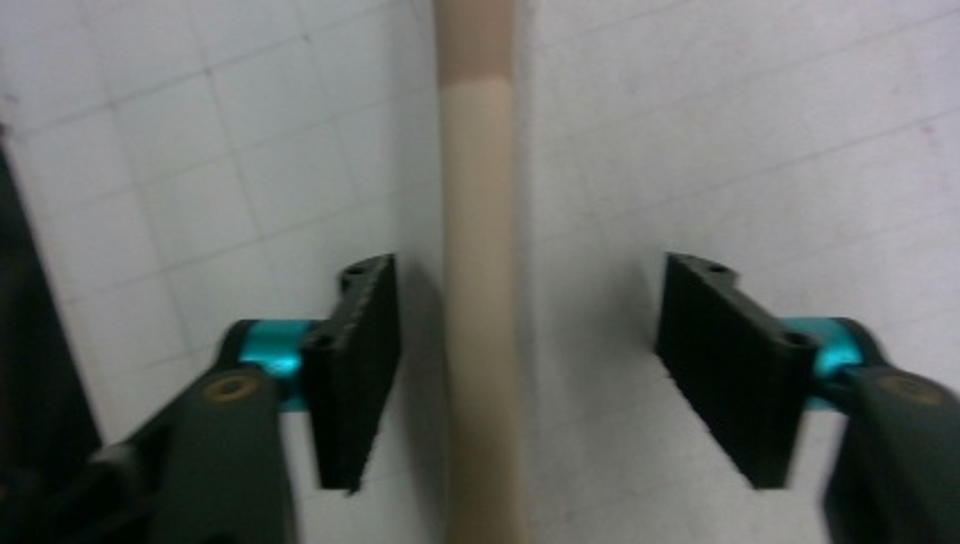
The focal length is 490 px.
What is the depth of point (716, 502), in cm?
10.8
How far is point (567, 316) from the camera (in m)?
0.108
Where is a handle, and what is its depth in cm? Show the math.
Location: (481, 282)
Edges: (445, 272), (515, 271)
Span in pixels = sqrt((515 - 445)^2 + (272 - 271)^2) = 70 px
Physical span: about 1.3 cm
Depth = focal length * physical span / span in pixels = 490 * 1.3 / 70 = 9.1 cm
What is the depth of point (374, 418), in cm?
8.0
